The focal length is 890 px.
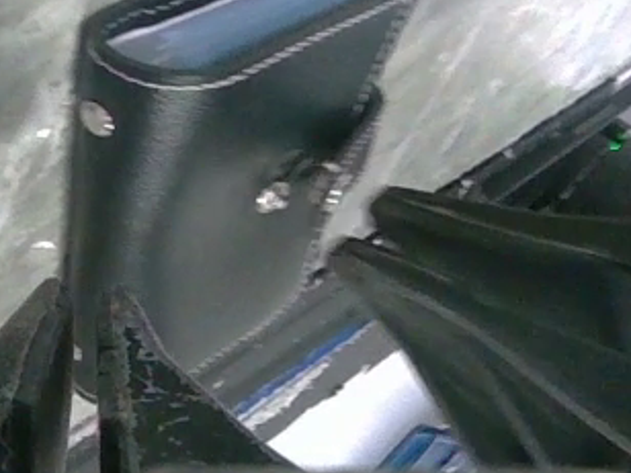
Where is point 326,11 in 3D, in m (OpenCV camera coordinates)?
(0.002, -0.044, 0.176)

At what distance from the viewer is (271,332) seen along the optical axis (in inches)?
12.88

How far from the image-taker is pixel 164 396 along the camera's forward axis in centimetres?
9.4

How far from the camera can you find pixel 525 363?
17.6 cm

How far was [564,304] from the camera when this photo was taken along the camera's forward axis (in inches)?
7.77

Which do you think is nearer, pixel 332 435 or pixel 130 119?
pixel 130 119

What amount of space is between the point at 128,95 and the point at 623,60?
1.100ft

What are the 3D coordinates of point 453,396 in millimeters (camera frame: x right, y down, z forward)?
(29, 35, 209)

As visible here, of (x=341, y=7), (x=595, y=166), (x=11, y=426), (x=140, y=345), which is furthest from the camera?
(x=595, y=166)

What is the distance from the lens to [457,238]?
204 mm

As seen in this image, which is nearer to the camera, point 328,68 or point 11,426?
point 11,426

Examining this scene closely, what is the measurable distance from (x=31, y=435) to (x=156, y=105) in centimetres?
7.4

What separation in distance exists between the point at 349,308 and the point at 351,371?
0.217ft

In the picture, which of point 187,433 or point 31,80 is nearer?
point 187,433

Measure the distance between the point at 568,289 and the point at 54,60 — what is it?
0.11 meters

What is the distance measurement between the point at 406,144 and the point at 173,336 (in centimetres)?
12.2

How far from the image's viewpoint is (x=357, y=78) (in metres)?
0.20

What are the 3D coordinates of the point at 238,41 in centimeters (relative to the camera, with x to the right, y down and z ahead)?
(-1.4, -3.6, 16.2)

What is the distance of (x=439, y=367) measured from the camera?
207 millimetres

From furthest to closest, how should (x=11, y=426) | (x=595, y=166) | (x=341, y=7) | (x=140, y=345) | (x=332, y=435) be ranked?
(x=332, y=435) → (x=595, y=166) → (x=341, y=7) → (x=140, y=345) → (x=11, y=426)

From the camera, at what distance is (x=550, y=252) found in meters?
0.19

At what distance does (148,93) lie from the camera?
14.8 cm

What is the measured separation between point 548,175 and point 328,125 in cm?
24.5
